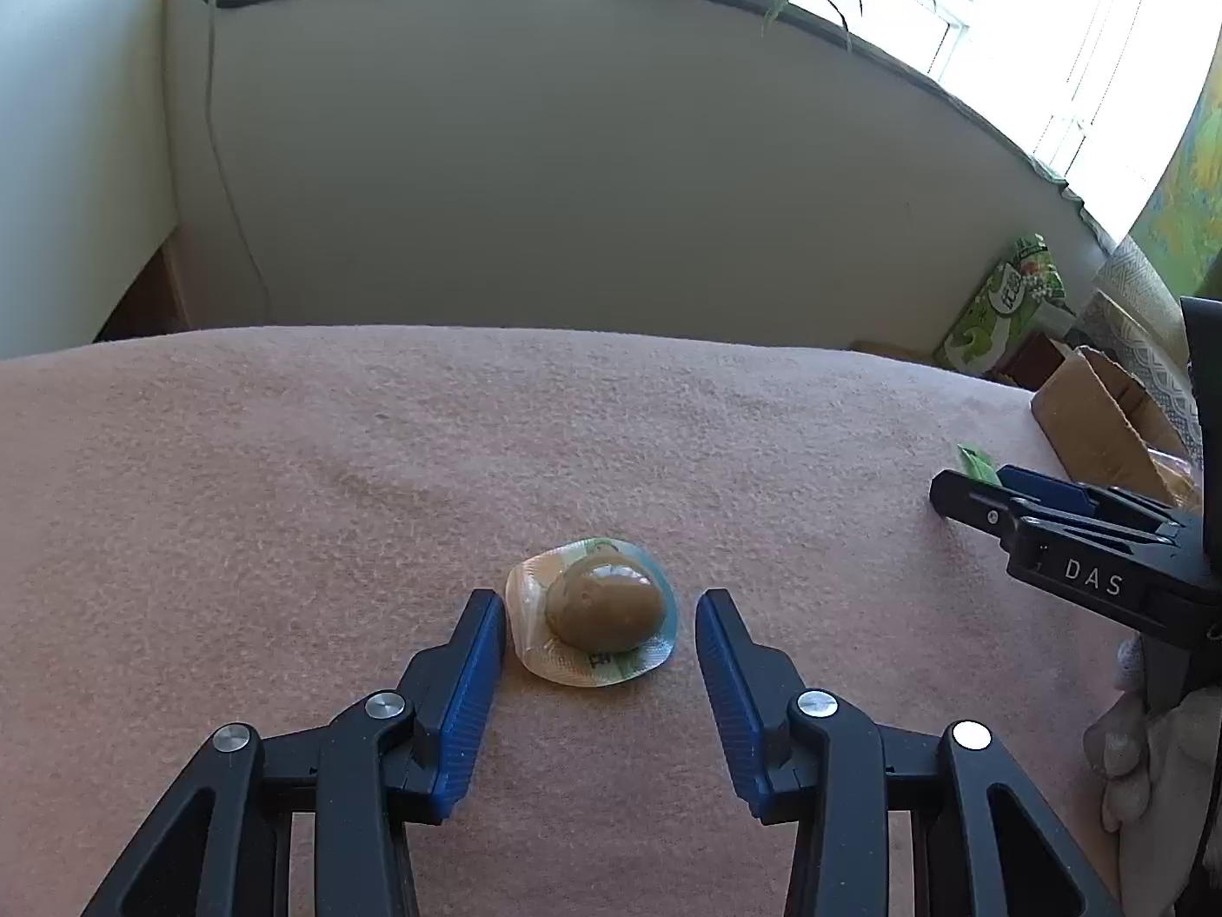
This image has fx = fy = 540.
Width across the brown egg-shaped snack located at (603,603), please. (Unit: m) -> 0.026 m
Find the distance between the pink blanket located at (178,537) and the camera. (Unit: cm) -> 11.3 cm
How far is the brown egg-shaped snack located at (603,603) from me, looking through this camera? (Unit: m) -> 0.121 m
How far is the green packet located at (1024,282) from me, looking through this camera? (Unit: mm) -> 628 mm
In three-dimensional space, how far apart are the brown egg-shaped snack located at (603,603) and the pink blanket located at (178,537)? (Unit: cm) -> 11.8 cm
